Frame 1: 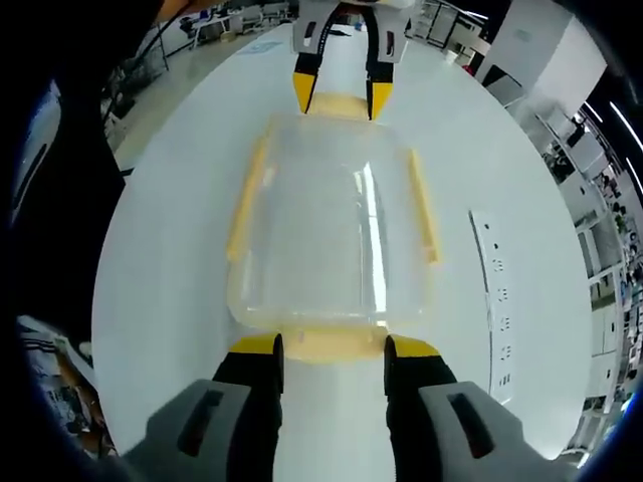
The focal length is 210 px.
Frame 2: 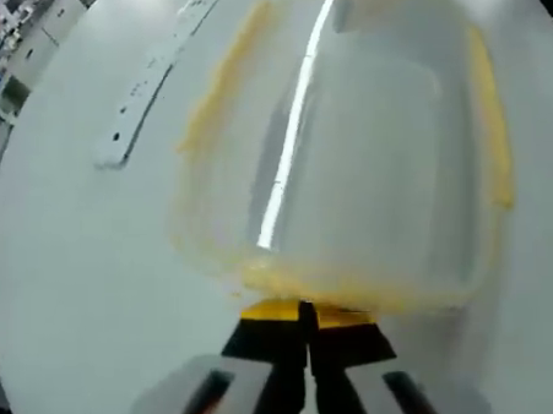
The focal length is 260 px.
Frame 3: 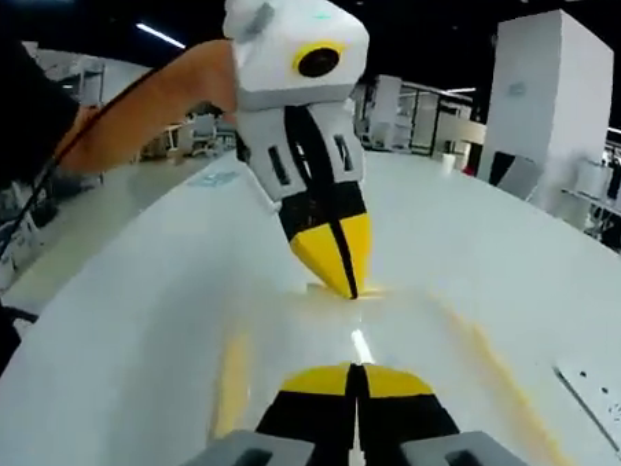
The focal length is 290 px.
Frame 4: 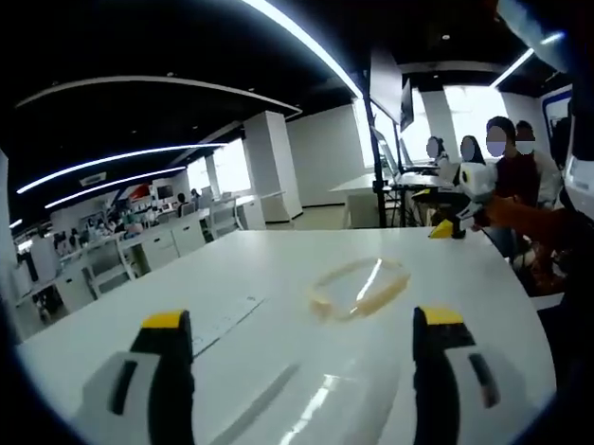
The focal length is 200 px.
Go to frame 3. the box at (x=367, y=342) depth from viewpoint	25.4 centimeters
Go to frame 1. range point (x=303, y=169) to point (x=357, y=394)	26.9 centimeters
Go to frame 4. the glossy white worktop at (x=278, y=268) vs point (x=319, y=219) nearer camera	the glossy white worktop at (x=278, y=268)
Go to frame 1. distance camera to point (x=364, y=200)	25.5 centimeters
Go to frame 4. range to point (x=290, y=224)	400.9 centimeters
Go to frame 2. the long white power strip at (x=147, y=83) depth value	24.9 centimeters
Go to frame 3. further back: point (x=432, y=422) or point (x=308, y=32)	point (x=308, y=32)
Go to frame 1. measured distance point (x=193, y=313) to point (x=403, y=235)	25.2 centimeters
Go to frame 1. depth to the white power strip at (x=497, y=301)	22.1 centimeters
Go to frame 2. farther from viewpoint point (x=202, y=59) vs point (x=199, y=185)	point (x=202, y=59)
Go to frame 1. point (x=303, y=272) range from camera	21.2 centimeters
